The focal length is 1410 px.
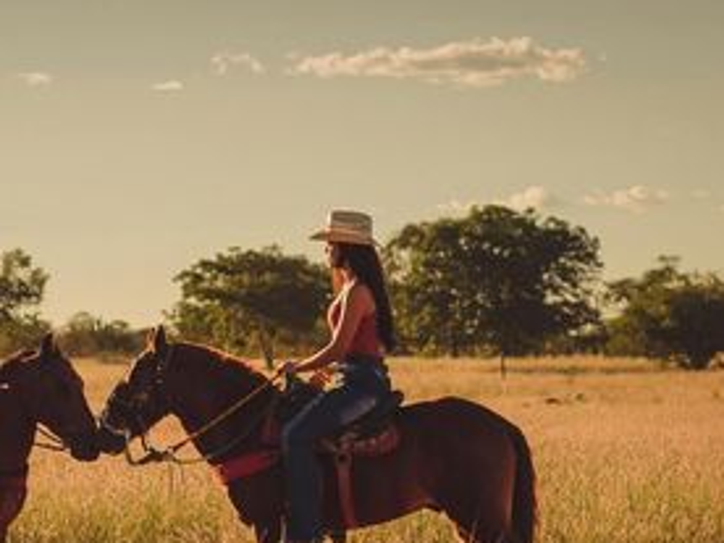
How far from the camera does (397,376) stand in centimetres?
5731

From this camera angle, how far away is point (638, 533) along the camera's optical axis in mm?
11868

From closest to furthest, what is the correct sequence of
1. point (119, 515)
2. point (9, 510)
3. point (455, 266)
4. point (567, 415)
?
point (9, 510) → point (119, 515) → point (567, 415) → point (455, 266)

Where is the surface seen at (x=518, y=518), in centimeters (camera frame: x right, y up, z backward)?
(103, -166, -992)

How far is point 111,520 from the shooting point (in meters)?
12.2

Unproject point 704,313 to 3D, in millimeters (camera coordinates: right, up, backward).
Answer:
(17117, -2040, -74761)

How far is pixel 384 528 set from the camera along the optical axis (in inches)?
481

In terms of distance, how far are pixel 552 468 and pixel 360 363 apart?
8.72 m

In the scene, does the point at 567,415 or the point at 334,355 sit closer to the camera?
the point at 334,355

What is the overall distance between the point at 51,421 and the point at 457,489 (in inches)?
108

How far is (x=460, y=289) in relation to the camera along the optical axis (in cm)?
7122

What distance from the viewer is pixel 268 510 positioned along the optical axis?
9.63 m

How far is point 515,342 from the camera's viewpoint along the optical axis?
70352 millimetres

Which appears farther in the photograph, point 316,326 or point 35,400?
point 316,326

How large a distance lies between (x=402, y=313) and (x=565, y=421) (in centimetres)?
4218

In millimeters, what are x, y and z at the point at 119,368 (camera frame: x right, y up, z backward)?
(-10744, -4353, -62056)

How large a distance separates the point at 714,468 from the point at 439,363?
55032 mm

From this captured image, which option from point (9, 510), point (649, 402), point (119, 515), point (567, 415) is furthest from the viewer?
point (649, 402)

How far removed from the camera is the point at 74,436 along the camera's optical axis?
9.13 meters

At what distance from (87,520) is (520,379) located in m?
44.8

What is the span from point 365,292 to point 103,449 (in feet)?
6.70

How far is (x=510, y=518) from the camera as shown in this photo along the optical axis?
32.2ft

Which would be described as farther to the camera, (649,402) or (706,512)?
(649,402)
